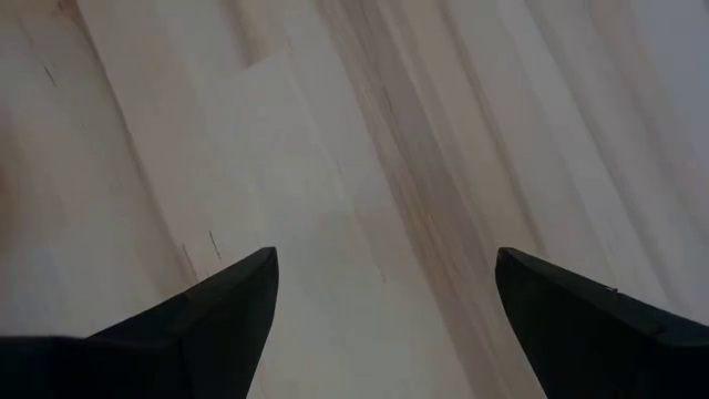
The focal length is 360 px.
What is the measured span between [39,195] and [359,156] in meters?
0.18

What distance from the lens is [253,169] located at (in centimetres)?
17.2

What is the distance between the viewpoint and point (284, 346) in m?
0.17

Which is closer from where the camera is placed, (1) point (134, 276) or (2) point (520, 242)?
(2) point (520, 242)

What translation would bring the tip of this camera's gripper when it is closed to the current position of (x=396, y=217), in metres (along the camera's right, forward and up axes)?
(0.007, 0.051, 0.011)

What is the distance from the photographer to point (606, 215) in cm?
14.5

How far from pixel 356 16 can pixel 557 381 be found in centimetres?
15.4

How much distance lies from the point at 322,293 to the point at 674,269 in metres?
0.14

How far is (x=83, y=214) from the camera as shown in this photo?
0.19 m

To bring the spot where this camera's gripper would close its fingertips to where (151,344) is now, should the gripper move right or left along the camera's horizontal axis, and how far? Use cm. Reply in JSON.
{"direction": "left", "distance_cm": 4.1}

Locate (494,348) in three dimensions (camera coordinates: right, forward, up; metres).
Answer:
(0.060, 0.155, -0.064)

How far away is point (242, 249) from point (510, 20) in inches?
6.18

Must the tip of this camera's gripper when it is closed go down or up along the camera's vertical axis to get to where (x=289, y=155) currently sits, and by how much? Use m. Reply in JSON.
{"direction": "up", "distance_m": 0.040}

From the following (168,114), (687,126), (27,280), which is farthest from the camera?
(27,280)

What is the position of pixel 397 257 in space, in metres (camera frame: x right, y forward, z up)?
(0.018, 0.161, -0.025)

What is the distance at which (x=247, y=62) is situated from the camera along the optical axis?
17.1 cm

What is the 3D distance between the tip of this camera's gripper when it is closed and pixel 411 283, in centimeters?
5.6

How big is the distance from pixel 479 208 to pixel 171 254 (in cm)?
15.1

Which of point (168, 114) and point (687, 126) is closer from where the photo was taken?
point (687, 126)

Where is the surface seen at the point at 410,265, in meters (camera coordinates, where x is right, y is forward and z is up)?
(0.024, 0.160, -0.028)

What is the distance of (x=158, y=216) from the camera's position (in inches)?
7.18

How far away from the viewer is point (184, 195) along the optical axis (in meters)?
0.18

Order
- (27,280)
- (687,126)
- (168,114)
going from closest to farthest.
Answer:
1. (687,126)
2. (168,114)
3. (27,280)

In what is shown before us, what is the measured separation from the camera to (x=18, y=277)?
0.658ft

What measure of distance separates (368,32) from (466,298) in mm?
125

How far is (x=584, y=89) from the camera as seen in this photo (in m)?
0.14
